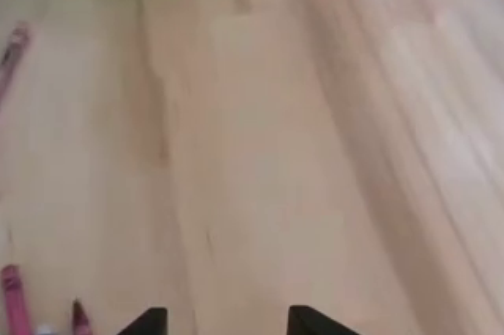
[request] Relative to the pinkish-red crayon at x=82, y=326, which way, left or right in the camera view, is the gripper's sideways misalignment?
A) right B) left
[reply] A) right
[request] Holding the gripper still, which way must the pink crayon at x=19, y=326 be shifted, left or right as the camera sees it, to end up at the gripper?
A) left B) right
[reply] B) right
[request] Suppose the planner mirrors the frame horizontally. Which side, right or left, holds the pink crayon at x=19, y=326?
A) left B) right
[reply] B) right
